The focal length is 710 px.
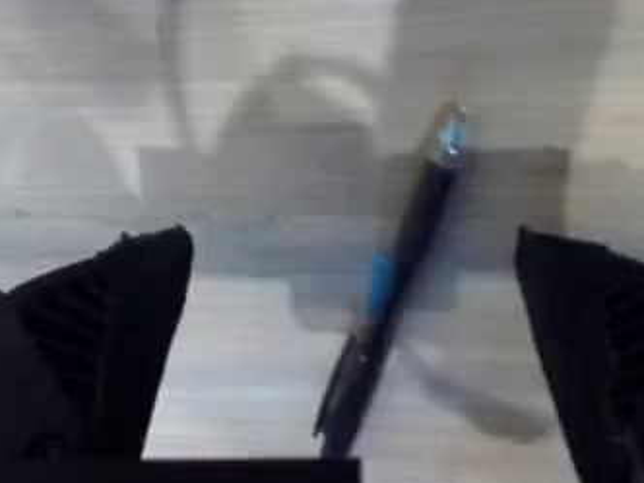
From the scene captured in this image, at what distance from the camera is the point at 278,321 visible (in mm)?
258

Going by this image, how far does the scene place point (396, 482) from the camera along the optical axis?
283 millimetres

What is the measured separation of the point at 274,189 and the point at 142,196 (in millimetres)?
46

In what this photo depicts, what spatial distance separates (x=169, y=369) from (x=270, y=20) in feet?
0.456

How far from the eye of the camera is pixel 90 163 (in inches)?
9.50

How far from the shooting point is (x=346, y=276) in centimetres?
24.5

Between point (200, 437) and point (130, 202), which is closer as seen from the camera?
point (130, 202)

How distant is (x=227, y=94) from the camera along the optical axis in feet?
0.729

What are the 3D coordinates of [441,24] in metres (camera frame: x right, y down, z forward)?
(0.035, -0.063, 0.202)

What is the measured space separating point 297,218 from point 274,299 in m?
0.034

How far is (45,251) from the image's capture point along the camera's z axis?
26.0 cm

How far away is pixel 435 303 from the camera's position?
9.62 inches

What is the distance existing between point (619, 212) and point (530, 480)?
0.114 m

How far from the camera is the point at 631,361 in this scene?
131mm

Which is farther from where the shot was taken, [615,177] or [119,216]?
[119,216]

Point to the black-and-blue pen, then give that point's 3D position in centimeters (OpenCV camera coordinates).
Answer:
(396,286), at (2.5, 1.5, 23.6)

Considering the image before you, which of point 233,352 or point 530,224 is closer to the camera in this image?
point 530,224

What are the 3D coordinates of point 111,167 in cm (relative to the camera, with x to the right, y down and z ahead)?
(-7.1, -2.5, 24.1)
